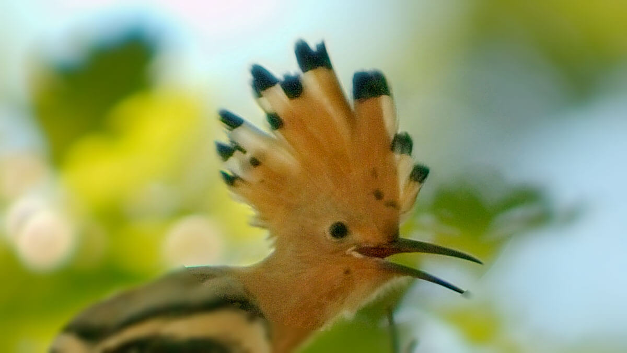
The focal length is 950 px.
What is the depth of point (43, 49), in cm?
40.5
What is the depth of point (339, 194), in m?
0.299
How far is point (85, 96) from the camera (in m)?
0.392
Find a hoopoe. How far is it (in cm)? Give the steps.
Location: (304, 216)
Opposite edges: (160, 351), (392, 103)
Span in pixels = √((392 - 160)² + (351 - 103)²) = 340 px
Actual span ≈ 10.8 cm
Distance from the camera = focal length × actual span / span in pixels = 950 × 10.8 / 340 = 30.2 cm
